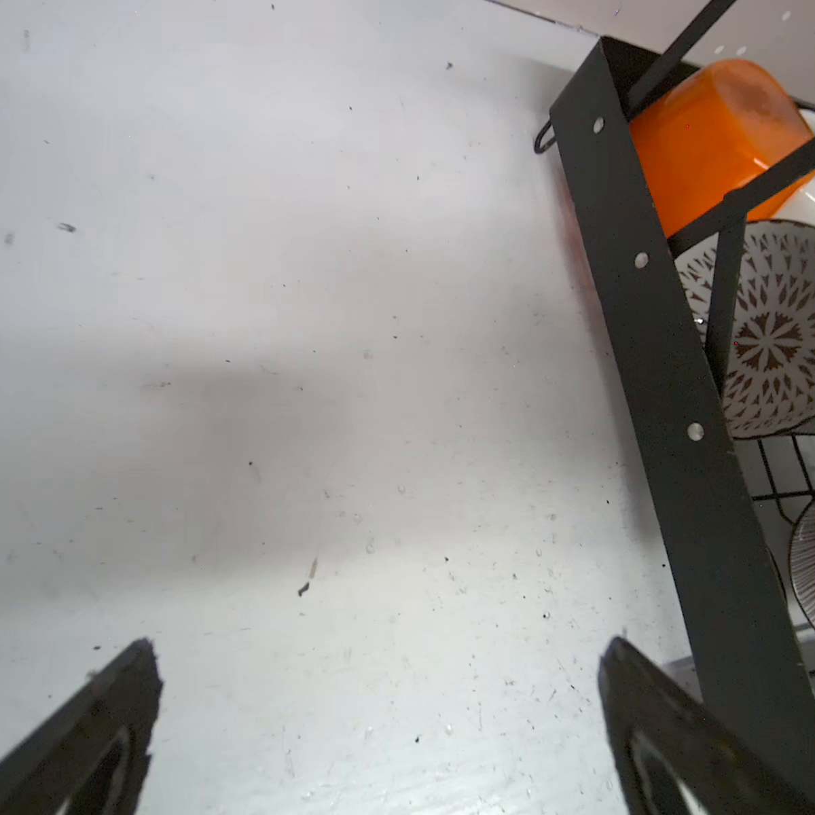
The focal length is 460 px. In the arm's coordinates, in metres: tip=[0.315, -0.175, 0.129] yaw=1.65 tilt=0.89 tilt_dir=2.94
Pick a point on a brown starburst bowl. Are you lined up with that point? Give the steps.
Brown starburst bowl: at (807, 295)
Going straight down, the gripper lands at: (283, 625)
Offset right in the picture ≈ 0.255 m
Offset up in the picture ≈ 0.147 m
Picture right, in the arm's axes = (cos(yaw), sin(yaw)) = (cos(1.65), sin(1.65)) = (-0.079, 0.997)
Picture up, in the arm's axes = (-sin(yaw), cos(yaw)) = (-0.997, -0.079)
Move = offset right × picture right + offset up × picture up = 0.255 × (-0.079, 0.997) + 0.147 × (-0.997, -0.079) = (-0.167, 0.243) m
Goal = tip + move = (0.315, -0.175) + (-0.167, 0.243) = (0.148, 0.068) m
Length of the move = √((-0.167)² + 0.243²) = 0.295 m
Lined up (within 0.02 m)? 0.295 ≥ 0.02, so no
